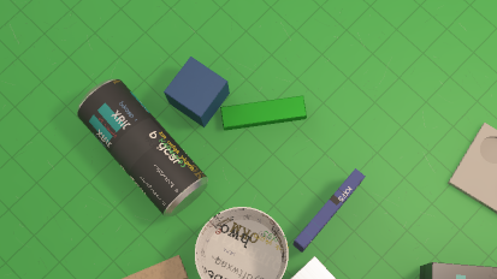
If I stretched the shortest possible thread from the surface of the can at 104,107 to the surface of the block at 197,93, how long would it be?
About 21 millimetres
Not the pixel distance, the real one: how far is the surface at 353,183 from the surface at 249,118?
About 122 millimetres
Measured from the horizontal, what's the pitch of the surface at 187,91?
About 0 deg
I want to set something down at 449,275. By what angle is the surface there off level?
About 0 deg
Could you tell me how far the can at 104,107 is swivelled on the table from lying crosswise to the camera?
About 49 deg
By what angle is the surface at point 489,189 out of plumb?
About 90 deg
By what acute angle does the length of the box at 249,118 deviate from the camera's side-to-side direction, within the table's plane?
About 8 deg
